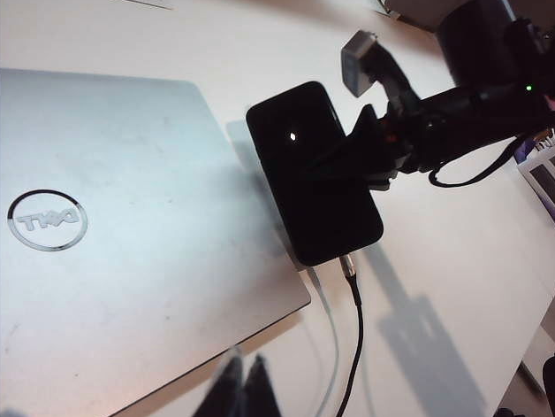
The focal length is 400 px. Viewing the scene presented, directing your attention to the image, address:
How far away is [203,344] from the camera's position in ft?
0.822

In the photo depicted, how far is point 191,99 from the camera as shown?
364mm

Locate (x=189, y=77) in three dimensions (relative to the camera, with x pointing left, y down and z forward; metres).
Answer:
(0.089, -0.132, 0.409)

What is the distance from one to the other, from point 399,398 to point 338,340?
7.7 centimetres

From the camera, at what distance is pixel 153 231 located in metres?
0.271

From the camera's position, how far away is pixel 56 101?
0.278 metres

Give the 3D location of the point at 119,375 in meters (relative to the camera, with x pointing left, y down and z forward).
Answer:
(0.083, 0.088, 0.214)

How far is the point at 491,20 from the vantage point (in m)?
0.321

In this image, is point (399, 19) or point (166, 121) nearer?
point (166, 121)

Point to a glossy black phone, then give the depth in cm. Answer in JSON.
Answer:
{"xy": [327, 221], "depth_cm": 34.4}

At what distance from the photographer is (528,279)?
661mm

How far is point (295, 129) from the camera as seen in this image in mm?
358

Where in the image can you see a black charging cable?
(359, 349)

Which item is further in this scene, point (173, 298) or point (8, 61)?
point (8, 61)

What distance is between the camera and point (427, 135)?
1.028 feet

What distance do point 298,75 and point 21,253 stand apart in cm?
42.5

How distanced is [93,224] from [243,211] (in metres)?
0.117

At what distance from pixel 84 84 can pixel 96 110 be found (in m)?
0.023

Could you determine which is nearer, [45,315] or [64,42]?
[45,315]
